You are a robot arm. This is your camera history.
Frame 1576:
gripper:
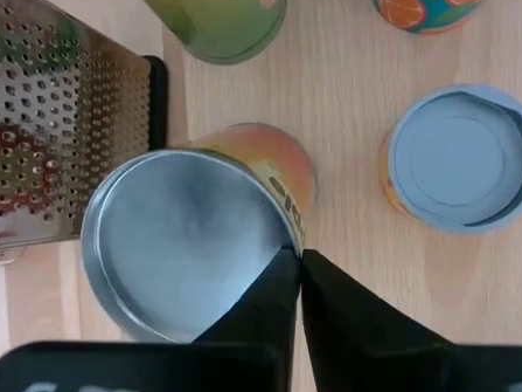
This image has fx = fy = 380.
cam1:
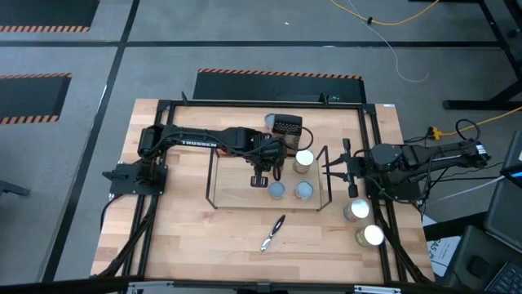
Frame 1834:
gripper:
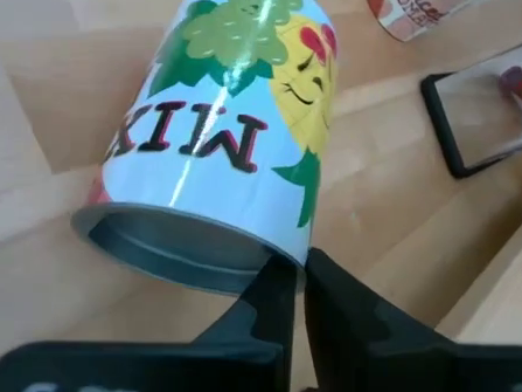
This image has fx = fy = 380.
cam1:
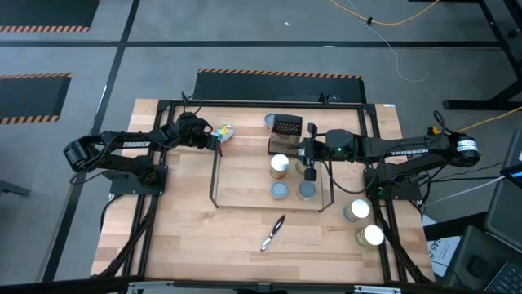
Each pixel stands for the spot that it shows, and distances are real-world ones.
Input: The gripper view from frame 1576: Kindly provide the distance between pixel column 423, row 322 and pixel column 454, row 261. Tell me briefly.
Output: 0.036 metres
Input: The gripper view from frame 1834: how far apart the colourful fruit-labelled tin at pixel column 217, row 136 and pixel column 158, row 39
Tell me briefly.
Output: Around 0.089 metres, point to point.
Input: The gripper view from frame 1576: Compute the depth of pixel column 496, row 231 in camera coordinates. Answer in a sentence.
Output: It's 0.191 metres away.
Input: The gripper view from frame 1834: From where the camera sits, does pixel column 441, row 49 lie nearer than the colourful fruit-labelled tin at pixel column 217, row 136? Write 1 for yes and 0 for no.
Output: 0
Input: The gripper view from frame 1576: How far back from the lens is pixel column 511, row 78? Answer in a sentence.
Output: The depth is 0.189 metres.
